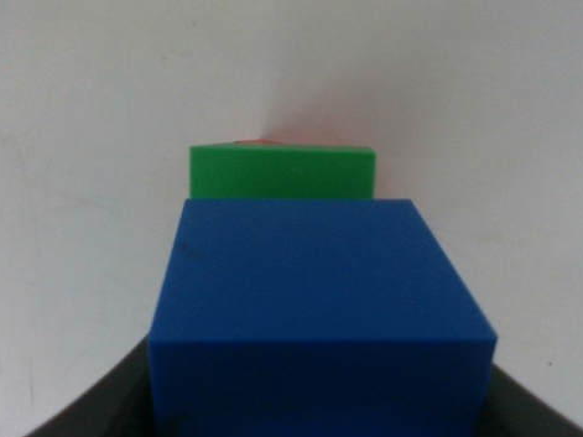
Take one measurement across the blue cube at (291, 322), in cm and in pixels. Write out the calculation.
True size ≈ 5.1 cm
Edge pixels: (154, 322), (487, 322)
Size in the image = 487 - 154 = 333 px
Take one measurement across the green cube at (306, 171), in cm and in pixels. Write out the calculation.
True size ≈ 5.2 cm
Edge pixels: (190, 171), (374, 171)
Size in the image = 374 - 190 = 184 px
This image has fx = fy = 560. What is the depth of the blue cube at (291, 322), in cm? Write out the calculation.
Distance = focal length × true size / size in the image = 560 × 5.1 / 333 = 8.6 cm
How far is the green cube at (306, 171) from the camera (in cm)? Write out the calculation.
Distance = focal length × true size / size in the image = 560 × 5.2 / 184 = 15.8 cm
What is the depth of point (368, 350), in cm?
8.1
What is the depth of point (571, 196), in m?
0.238
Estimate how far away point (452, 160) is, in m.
0.241
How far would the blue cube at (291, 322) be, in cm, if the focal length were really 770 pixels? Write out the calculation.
Distance = focal length × true size / size in the image = 770 × 5.1 / 333 = 11.8 cm
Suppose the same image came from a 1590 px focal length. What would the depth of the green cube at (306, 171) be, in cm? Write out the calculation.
Distance = focal length × true size / size in the image = 1590 × 5.2 / 184 = 44.9 cm
